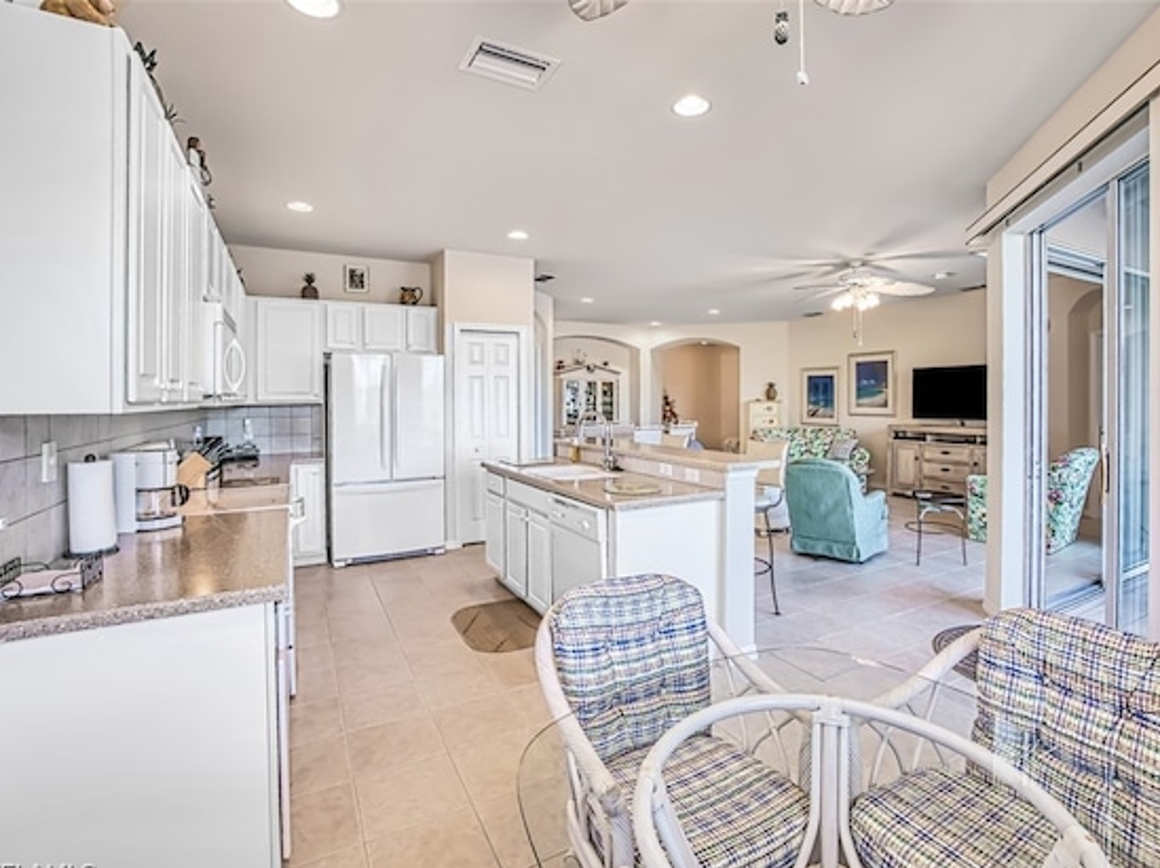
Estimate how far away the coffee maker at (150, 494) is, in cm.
237.7
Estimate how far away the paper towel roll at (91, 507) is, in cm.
191.4
